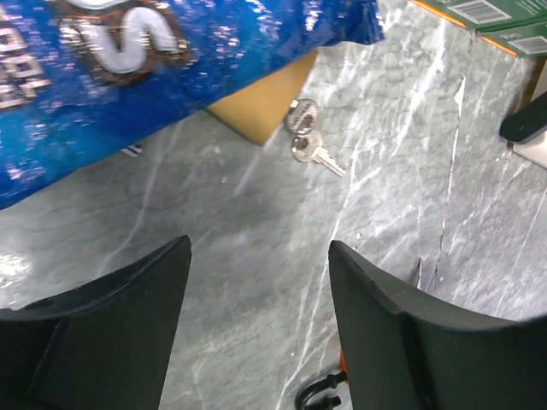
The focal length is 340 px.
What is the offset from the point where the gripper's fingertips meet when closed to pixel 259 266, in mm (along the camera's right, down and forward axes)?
(-2, 17, 51)

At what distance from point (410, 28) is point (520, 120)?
0.479 ft

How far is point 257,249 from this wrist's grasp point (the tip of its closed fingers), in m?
0.048

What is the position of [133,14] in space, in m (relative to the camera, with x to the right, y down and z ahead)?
(-0.045, -0.062, 0.107)

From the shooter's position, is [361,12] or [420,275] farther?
[420,275]

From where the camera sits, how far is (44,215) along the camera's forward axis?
138 mm

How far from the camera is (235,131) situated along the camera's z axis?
0.561 feet

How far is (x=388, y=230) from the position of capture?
0.252 m

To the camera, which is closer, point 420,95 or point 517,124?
point 420,95

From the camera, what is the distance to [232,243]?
0.614 feet

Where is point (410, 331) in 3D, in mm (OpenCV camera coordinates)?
(26, 24, 63)

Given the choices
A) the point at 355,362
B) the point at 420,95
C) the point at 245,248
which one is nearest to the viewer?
the point at 355,362

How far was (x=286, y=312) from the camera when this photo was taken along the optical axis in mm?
221

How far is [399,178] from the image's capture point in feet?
0.799

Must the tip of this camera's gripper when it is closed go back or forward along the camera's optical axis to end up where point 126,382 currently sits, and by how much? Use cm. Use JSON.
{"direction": "back", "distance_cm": 6.2}

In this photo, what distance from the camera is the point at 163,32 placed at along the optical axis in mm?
111

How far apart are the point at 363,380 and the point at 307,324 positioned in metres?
0.143

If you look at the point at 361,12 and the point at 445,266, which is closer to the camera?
the point at 361,12

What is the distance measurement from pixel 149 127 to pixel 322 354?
0.207 m

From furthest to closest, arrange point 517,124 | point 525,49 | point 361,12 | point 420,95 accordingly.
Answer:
1. point 517,124
2. point 525,49
3. point 420,95
4. point 361,12

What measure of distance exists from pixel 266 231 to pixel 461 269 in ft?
0.755

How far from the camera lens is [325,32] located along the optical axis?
135mm

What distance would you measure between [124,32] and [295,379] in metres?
0.235

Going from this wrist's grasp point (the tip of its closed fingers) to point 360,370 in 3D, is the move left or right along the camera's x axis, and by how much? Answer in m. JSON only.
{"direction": "right", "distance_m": 0.031}

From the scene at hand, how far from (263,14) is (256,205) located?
0.317ft

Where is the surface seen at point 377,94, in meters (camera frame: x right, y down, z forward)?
(0.067, -0.072, 0.213)

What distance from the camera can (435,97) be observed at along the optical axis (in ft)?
0.791
